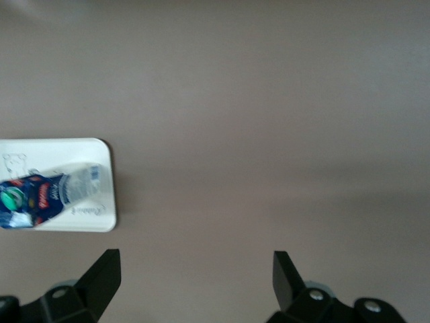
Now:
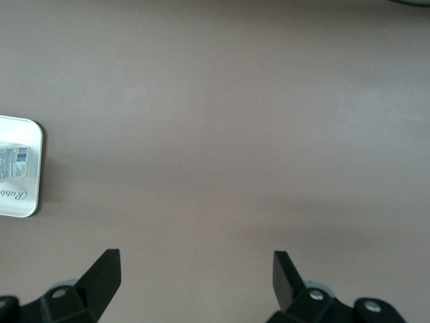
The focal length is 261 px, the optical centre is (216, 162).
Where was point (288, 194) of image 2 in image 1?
[370, 172]
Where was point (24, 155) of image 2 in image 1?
[96, 172]
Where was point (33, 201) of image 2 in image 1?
[112, 215]
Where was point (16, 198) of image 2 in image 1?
[96, 214]
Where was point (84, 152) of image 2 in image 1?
[150, 161]
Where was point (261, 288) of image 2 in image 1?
[351, 275]
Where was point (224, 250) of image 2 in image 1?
[306, 240]
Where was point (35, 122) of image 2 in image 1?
[101, 139]
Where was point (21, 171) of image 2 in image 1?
[96, 188]
